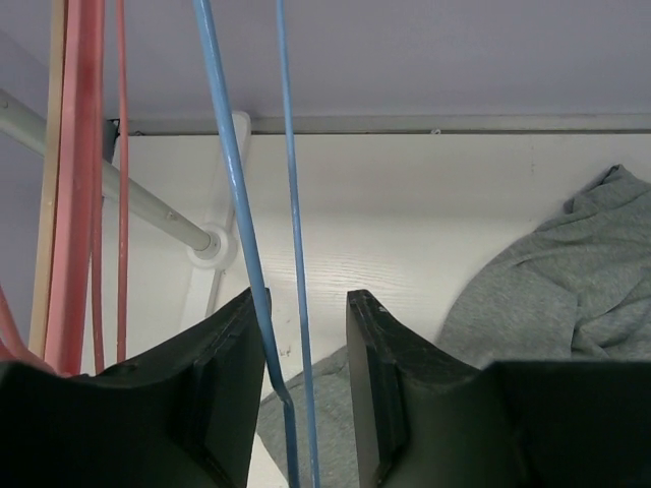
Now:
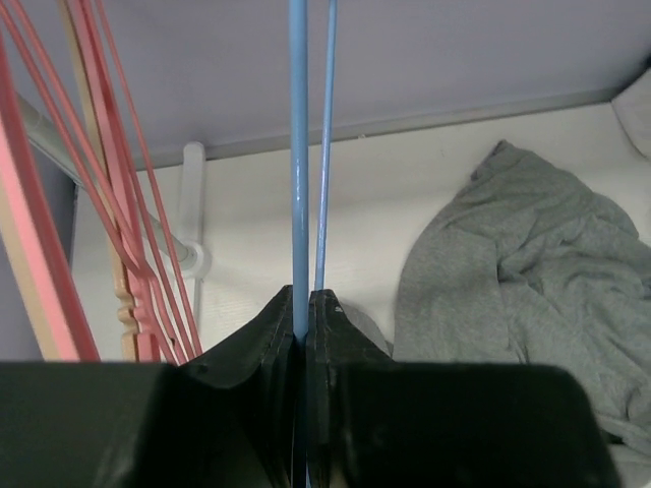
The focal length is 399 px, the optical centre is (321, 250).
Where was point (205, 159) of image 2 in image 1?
[251, 132]
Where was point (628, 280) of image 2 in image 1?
out of view
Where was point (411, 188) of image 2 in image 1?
[483, 207]
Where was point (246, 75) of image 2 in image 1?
[305, 43]
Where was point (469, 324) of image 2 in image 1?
hidden
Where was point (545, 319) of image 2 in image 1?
hidden
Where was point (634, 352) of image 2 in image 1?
out of view
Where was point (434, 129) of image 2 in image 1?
[529, 136]
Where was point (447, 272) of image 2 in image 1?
[506, 323]
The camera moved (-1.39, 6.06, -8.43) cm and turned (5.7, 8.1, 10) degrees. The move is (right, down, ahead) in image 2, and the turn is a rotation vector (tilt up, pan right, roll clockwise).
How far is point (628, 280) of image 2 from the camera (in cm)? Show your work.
Same point in image 1: out of view, so can't triangulate
Depth ~ 47.5 cm
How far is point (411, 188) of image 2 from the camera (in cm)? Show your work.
Same point in image 1: (483, 207)
Lens distortion: small
With the camera's turn undone = (483, 207) rotated by (-5.7, -8.1, -10) degrees = (414, 226)
Parallax in y = 226 - 188 = 38 px
Pixels from centre = 226 - 250 = -24 px
Depth = (focal length * move down - pixels from centre * move ahead) / parallax = (399 * 6.06 - (-24) * (-8.43)) / 38 = (2417.94 - 202.32) / 38 = 2215.62 / 38 = 58.3 cm
